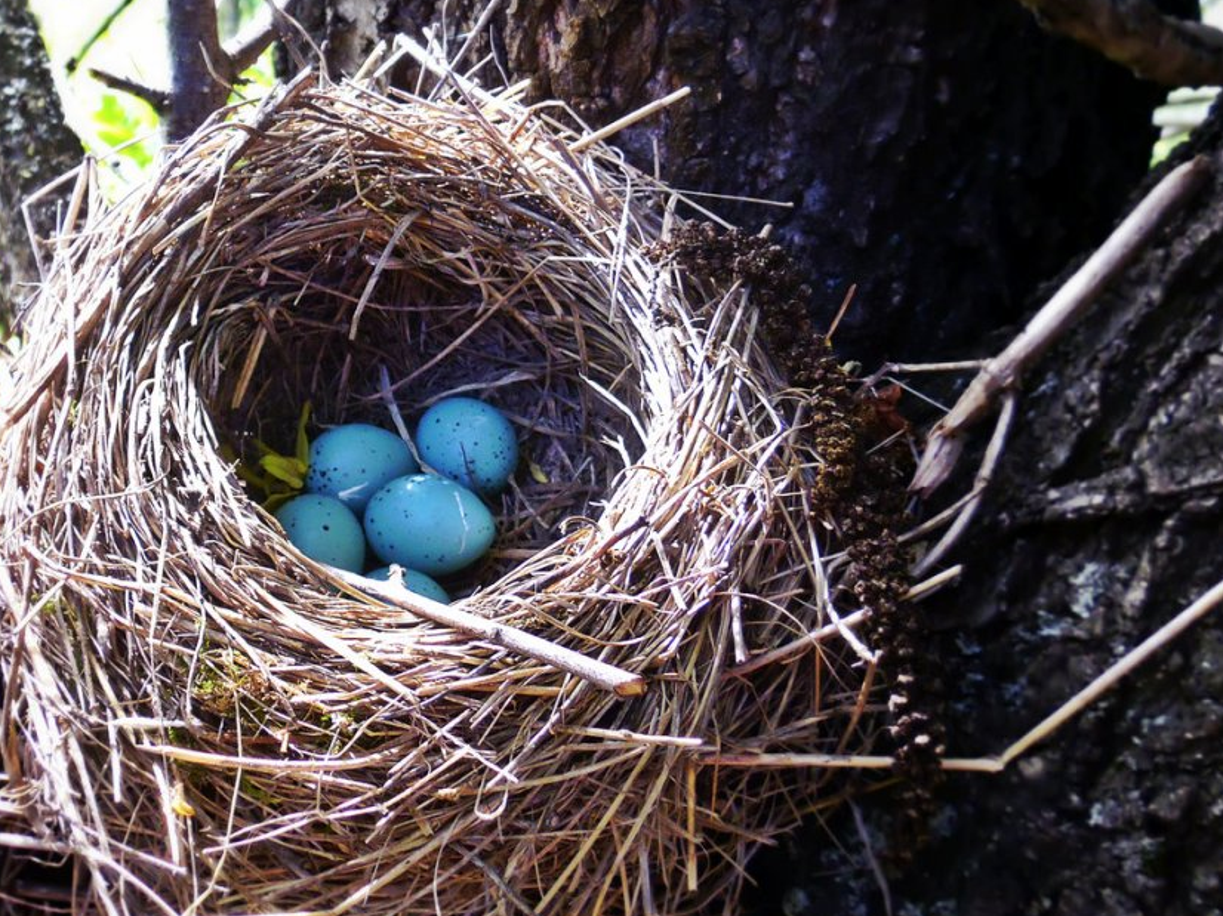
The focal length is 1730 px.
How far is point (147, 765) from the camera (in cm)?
29.8
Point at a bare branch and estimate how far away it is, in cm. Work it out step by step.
Location: (1053, 320)
Endpoints: (911, 487), (1200, 157)
Apparent span = sqrt((1200 - 911)**2 + (487 - 157)**2) = 439 px
True span ~ 7.6 cm
Depth = focal length * true span / apparent span = 1730 * 7.6 / 439 = 29.9 cm
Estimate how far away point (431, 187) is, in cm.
38.0
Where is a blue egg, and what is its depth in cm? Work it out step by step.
Location: (428, 524)
Endpoints: (364, 514), (492, 533)
Apparent span = sqrt((492 - 364)**2 + (533 - 514)**2) = 129 px
True span ~ 2.9 cm
Depth = focal length * true span / apparent span = 1730 * 2.9 / 129 = 38.9 cm
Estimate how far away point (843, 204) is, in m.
0.341
